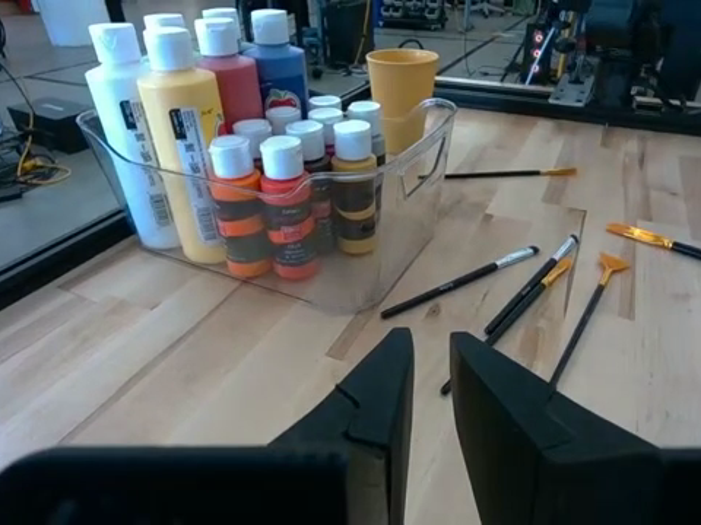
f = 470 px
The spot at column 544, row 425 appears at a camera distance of 6 cm.
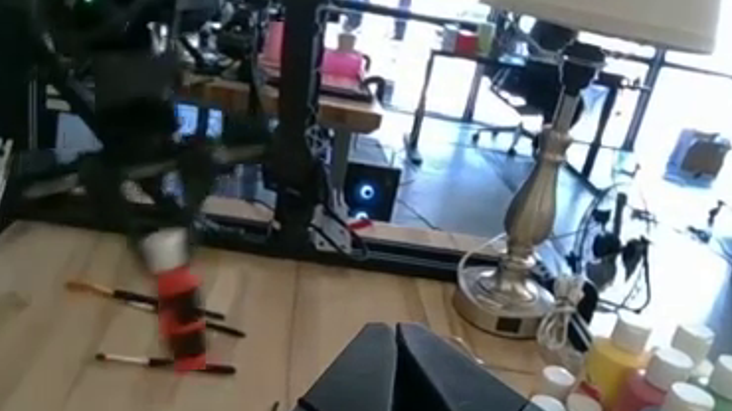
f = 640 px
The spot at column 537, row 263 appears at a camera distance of 89 cm.
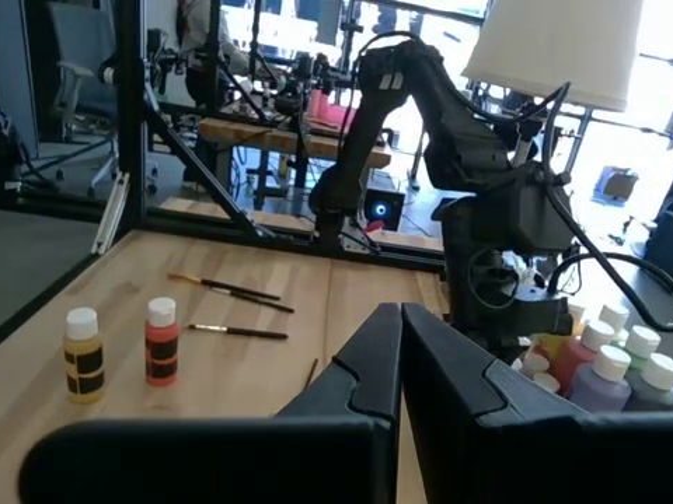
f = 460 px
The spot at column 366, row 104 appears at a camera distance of 65 cm.
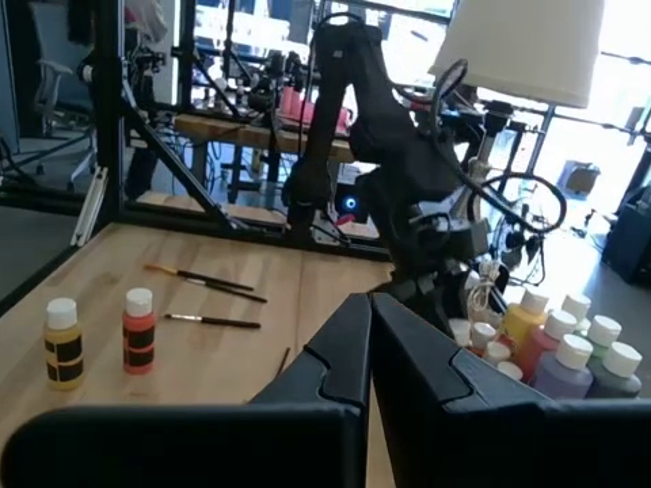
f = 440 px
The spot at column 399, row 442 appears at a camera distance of 8 cm.
